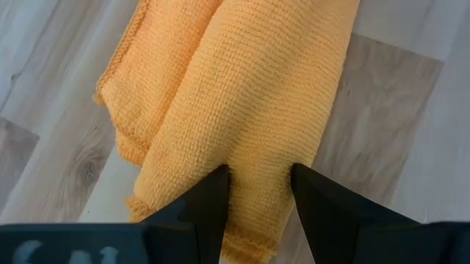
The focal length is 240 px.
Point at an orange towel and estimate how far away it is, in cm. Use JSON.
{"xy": [217, 84], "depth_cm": 9.6}
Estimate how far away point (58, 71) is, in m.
0.142
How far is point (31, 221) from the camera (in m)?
0.138
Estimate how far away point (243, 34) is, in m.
0.094
